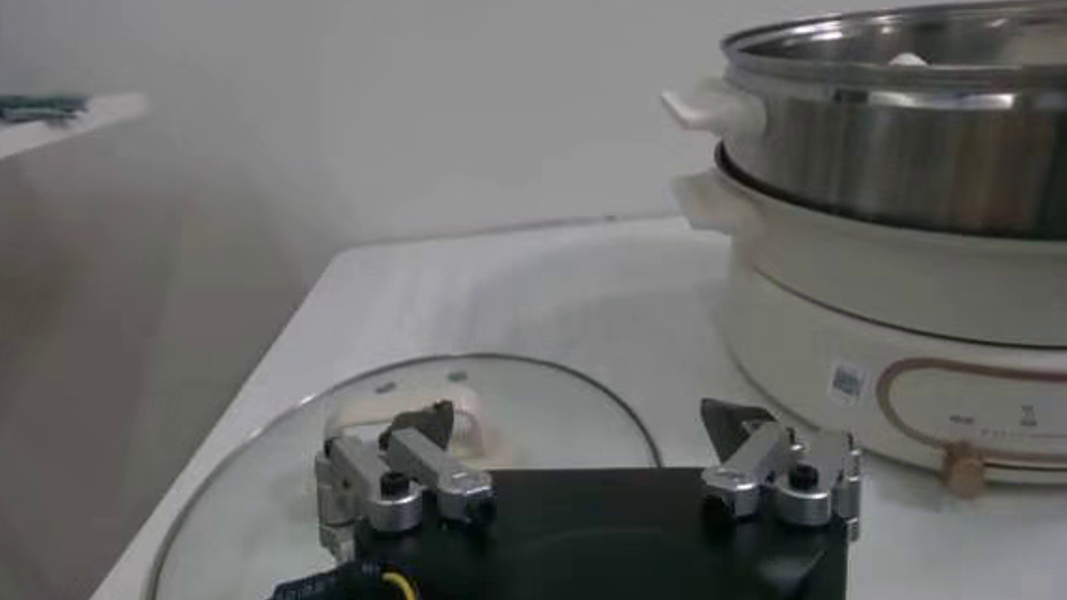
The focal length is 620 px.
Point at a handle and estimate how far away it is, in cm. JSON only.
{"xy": [711, 107], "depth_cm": 34.4}
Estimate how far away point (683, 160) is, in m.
0.699
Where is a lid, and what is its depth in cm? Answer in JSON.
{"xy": [539, 417], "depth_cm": 40.9}
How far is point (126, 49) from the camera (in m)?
0.641
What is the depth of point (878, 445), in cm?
33.3
